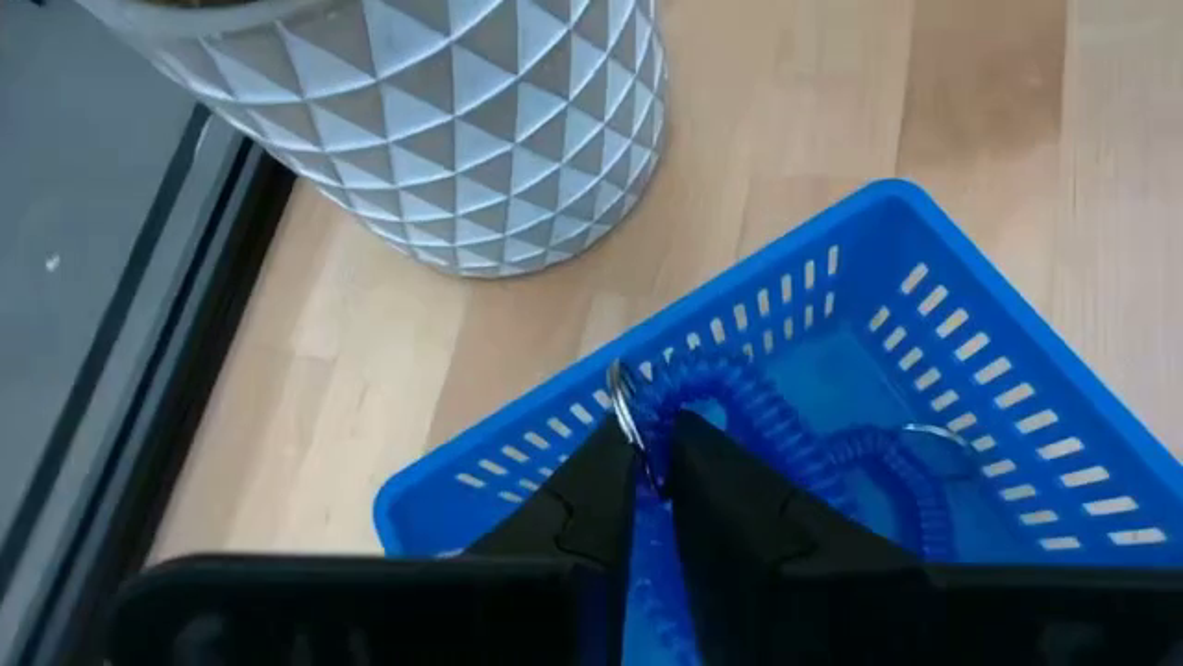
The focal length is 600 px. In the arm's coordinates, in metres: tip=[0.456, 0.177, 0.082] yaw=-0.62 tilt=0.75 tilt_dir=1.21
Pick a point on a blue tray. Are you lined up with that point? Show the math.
Blue tray: at (812, 304)
Going straight down, the gripper lands at: (694, 495)
Error right in the picture ≈ 0.039 m
Error up in the picture ≈ 0.049 m
Picture right, in the arm's axes = (cos(yaw), sin(yaw)) = (cos(-0.62), sin(-0.62)) = (0.814, -0.581)
Picture up, in the arm's axes = (-sin(yaw), cos(yaw)) = (0.581, 0.814)
Move = error right * picture right + error up * picture up = 0.039 * (0.814, -0.581) + 0.049 * (0.581, 0.814) = (0.060, 0.017) m
New position = tip + move = (0.456, 0.177) + (0.060, 0.017) = (0.516, 0.194) m
Length of the move = sqrt(0.060^2 + 0.017^2) = 0.062 m
Lined up (within 0.02 m)? 0.062 >= 0.02, so no
